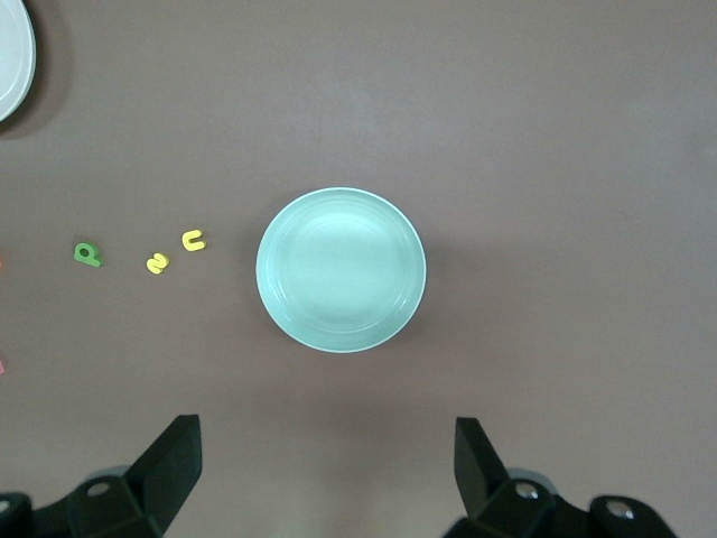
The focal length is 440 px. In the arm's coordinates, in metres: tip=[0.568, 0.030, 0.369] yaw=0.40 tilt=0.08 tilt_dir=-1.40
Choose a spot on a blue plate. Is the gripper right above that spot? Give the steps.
Blue plate: at (342, 258)
Spot straight below the gripper: (354, 262)
Gap right in the picture ≈ -0.014 m
Gap up in the picture ≈ 0.005 m
Picture right, in the arm's axes = (cos(yaw), sin(yaw)) = (cos(0.40), sin(0.40)) = (0.921, 0.389)
Picture up, in the arm's axes = (-sin(yaw), cos(yaw)) = (-0.389, 0.921)
Move = gap right × picture right + gap up × picture up = -0.014 × (0.921, 0.389) + 0.005 × (-0.389, 0.921) = (-0.015, -0.001) m
New position = tip + move = (0.568, 0.030) + (-0.015, -0.001) = (0.553, 0.029) m
Distance to move = √((-0.015)² + (-0.001)²) = 0.015 m
Lined up (within 0.02 m)? 0.015 < 0.02, so yes
